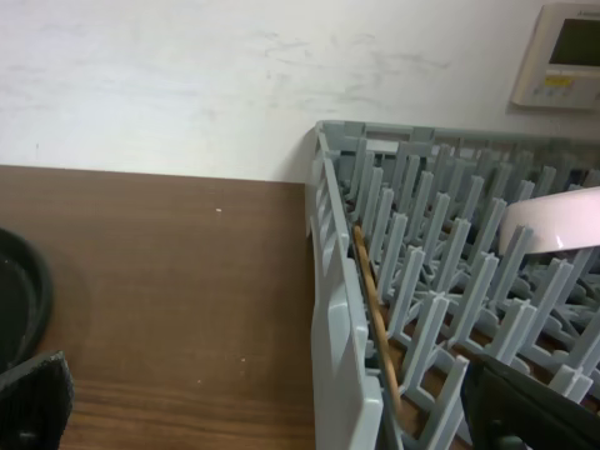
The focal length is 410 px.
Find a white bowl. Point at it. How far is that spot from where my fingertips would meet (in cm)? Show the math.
Where the fingertips would meet: at (260, 372), depth ~ 9.5 cm
White bowl: at (585, 218), depth ~ 33.2 cm
Forward = object depth - fingertip depth = 33.2 - 9.5 = 23.7 cm
Right of the fingertips ~ 26.8 cm
Down from the fingertips ~ -3.9 cm
Straight-line distance = sqrt(forward**2 + right**2 + down**2) = sqrt(23.7**2 + 26.8**2 + (-3.9)**2) = 36.0 cm
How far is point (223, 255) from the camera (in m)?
0.448
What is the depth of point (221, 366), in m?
0.312
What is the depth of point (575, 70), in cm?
51.8
